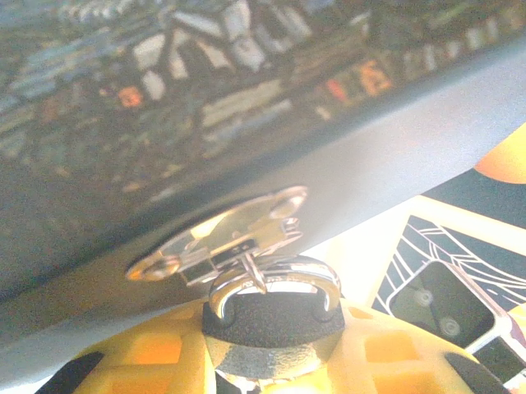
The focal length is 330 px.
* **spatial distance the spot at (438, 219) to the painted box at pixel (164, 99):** 67.4 centimeters
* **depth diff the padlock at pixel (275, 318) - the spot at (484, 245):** -50.6 centimeters
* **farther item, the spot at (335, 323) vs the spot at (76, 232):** The spot at (335, 323)
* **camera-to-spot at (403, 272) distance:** 63.3 centimeters
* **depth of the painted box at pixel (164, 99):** 4.3 centimeters
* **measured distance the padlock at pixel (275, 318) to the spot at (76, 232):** 4.4 centimeters
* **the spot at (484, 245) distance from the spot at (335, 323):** 63.4 centimeters
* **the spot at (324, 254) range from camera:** 67.6 centimeters
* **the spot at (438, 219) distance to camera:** 61.6 centimeters
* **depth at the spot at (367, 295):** 65.9 centimeters
